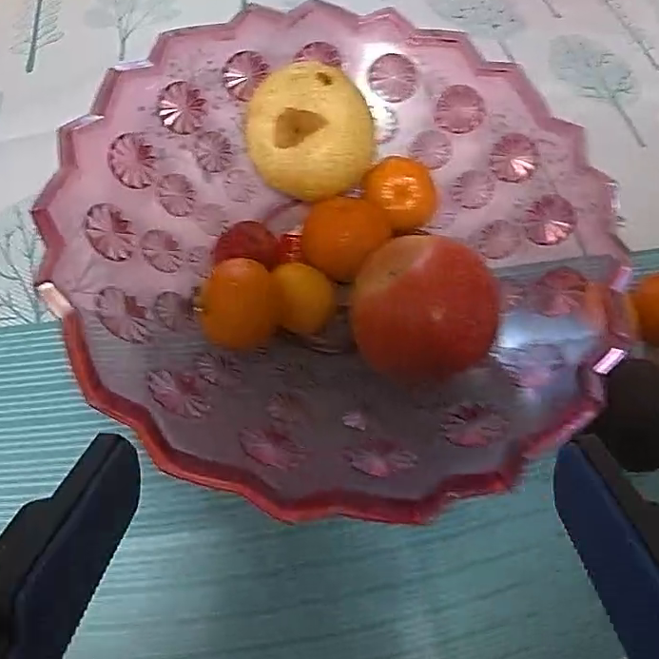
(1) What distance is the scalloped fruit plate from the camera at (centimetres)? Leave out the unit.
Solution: 24.0
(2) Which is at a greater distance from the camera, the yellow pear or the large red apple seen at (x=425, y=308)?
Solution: yellow pear
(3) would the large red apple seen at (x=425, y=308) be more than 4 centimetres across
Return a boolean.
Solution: true
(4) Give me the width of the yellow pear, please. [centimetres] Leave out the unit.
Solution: 6.3
